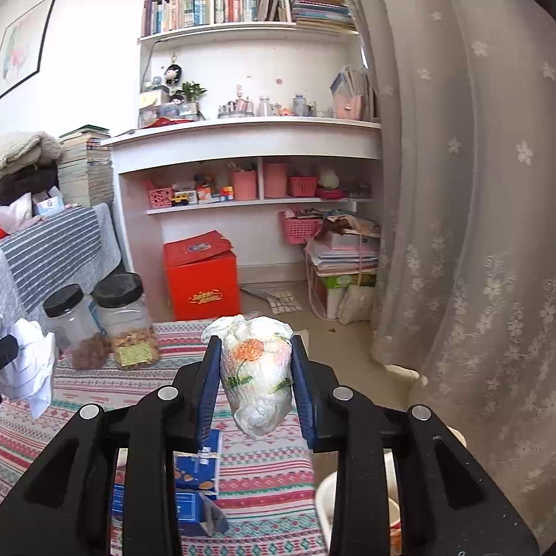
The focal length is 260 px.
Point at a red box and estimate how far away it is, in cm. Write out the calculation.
Pixel: (201, 269)
Edges: (167, 278), (236, 271)
Apparent size = sqrt((236 - 167)**2 + (278 - 271)**2) = 69 px
Real size ~ 25.1 cm
Distance from the camera = focal length * real size / apparent size = 260 * 25.1 / 69 = 94.6 cm
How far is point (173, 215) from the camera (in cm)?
120.8
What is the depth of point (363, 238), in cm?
89.4
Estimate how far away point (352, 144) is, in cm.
73.3
